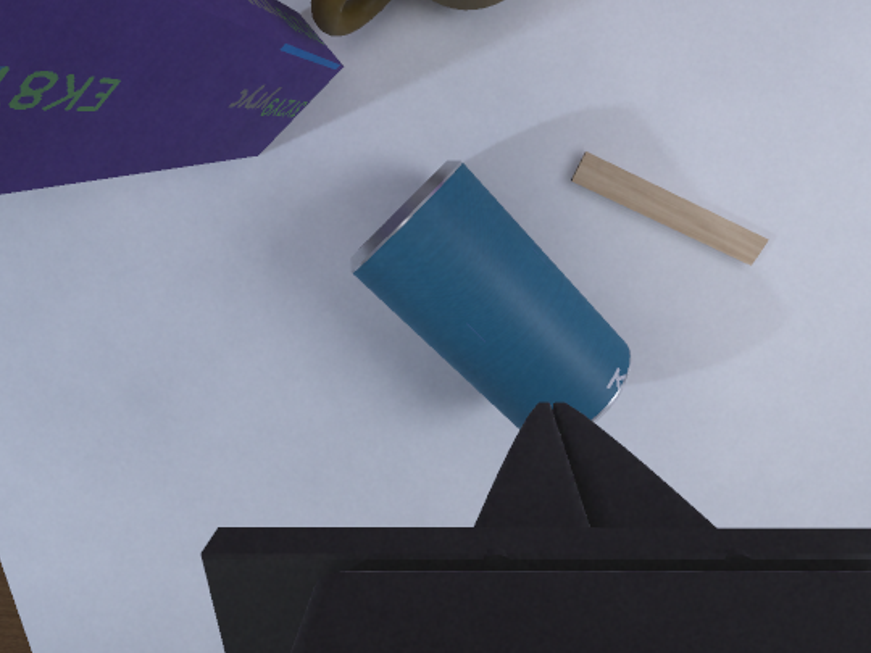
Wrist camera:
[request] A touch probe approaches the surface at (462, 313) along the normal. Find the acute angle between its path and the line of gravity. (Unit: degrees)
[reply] 6 degrees
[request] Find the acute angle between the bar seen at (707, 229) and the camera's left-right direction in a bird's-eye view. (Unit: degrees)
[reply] 22 degrees
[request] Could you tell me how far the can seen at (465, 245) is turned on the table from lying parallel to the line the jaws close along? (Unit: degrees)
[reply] 46 degrees
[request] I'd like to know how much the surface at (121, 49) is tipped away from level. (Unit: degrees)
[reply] 90 degrees
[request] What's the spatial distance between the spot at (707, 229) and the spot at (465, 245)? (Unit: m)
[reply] 0.130 m
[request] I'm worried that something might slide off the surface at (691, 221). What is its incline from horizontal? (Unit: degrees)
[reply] 0 degrees
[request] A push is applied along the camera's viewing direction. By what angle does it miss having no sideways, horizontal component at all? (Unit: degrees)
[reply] 23 degrees
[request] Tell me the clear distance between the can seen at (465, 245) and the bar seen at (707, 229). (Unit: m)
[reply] 0.036 m
